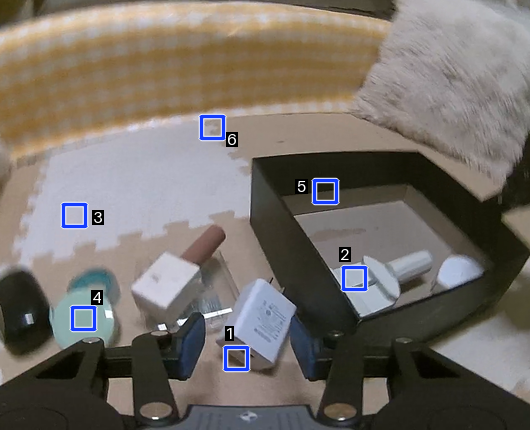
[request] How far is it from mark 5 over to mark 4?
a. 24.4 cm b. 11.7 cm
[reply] a
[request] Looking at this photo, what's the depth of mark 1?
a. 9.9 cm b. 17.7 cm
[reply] b
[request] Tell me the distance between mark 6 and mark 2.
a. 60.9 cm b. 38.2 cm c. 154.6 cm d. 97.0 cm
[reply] b
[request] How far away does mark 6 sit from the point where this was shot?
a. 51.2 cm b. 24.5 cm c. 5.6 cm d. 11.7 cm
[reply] a
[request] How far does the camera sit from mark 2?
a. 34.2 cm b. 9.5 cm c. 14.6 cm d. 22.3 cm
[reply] d
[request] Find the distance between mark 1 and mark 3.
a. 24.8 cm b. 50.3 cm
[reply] a
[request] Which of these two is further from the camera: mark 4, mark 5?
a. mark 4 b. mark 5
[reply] b
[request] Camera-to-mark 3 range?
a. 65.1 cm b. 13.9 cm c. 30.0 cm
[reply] c
